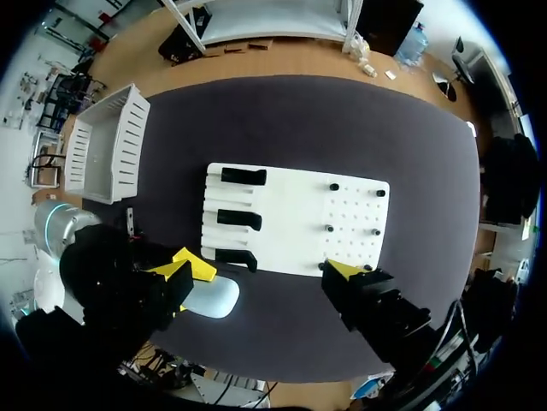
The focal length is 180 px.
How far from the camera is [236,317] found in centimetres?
28.8

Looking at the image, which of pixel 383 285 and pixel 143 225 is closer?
pixel 383 285

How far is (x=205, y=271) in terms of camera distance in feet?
0.49

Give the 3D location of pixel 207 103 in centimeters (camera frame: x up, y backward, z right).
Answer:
(18.1, -29.3, -10.4)

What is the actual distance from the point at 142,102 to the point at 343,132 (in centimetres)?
40.7

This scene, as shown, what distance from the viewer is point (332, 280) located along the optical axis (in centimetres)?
8.8

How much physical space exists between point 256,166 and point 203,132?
0.12 meters

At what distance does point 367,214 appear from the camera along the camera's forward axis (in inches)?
9.71

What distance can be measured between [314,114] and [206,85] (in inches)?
8.58

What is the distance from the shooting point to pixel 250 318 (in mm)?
283

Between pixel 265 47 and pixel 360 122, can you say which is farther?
pixel 265 47

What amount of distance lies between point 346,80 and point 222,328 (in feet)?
1.75

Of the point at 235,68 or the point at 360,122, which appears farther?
the point at 235,68

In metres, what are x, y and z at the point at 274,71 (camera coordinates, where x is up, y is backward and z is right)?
(0.877, -1.011, 0.081)

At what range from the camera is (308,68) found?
975 mm

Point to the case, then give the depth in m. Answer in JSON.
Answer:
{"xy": [213, 300], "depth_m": 0.123}

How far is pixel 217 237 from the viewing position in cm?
28.3

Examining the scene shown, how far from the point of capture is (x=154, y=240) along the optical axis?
313 mm
